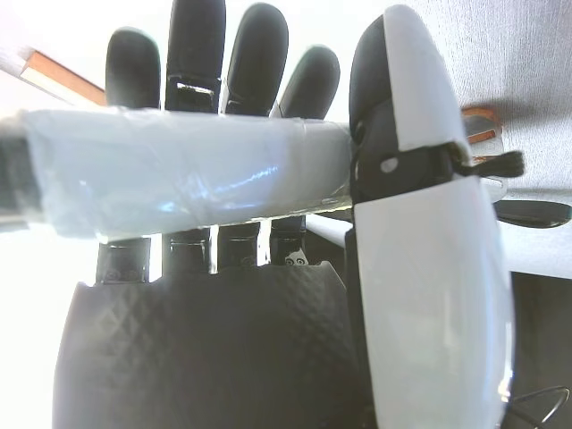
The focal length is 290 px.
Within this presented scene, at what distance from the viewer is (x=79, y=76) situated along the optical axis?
0.688 ft

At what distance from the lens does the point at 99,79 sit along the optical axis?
20.8 centimetres

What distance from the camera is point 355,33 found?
0.132 metres

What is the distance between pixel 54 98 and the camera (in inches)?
10.02

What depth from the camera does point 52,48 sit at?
18.5cm

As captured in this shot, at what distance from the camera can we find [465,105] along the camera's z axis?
0.157m

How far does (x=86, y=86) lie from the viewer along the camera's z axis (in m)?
0.215

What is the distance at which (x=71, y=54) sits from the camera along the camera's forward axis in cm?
18.8

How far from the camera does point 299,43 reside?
0.145 m
